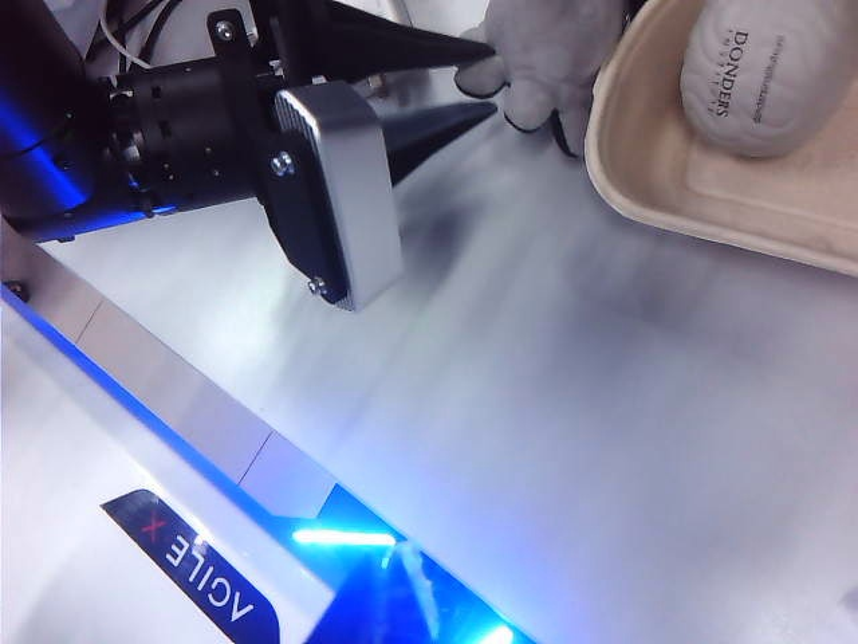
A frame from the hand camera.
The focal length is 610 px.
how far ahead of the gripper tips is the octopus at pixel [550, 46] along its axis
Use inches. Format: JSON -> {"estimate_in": 8}
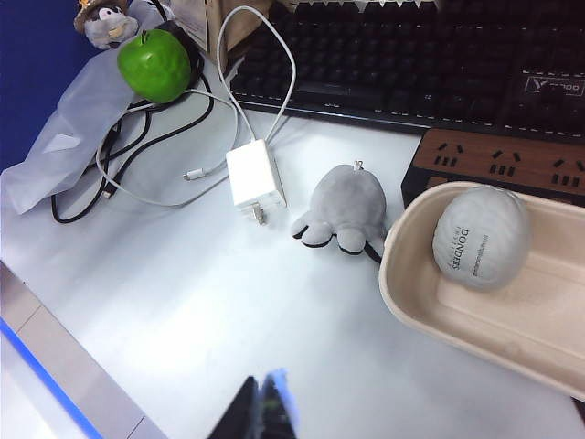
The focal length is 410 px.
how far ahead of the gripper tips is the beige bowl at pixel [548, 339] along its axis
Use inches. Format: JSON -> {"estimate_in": 5}
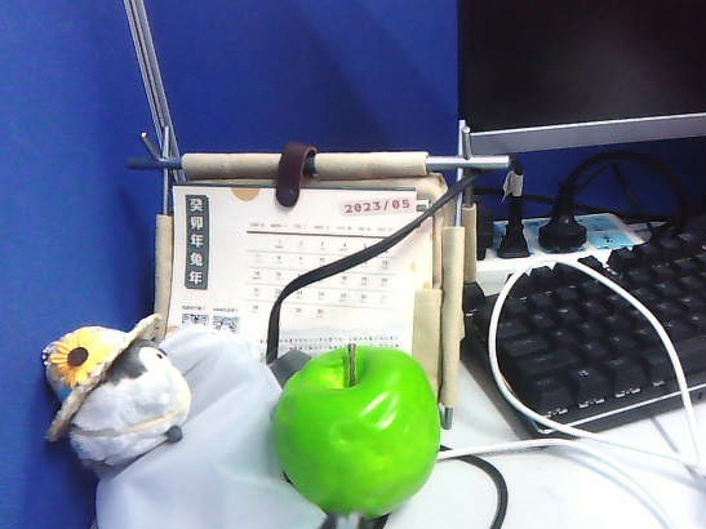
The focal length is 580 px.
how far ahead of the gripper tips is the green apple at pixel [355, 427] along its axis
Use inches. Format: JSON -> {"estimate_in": 5}
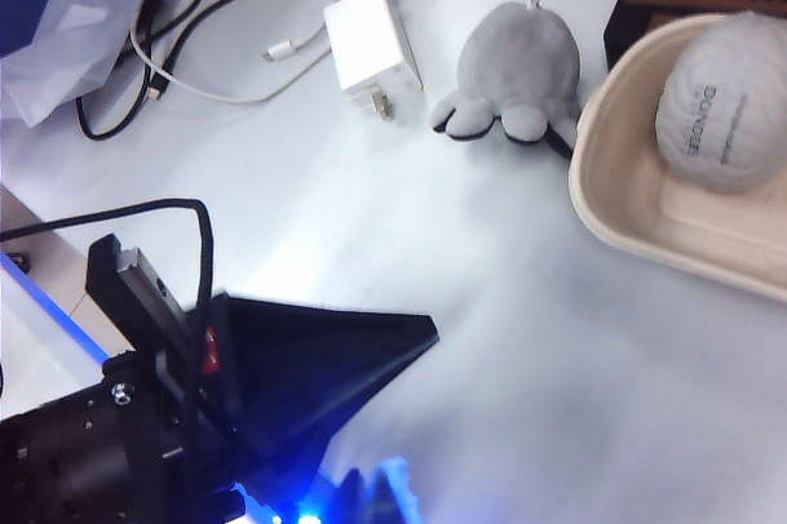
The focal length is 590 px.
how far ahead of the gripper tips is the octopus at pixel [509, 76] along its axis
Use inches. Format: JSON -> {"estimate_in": 8}
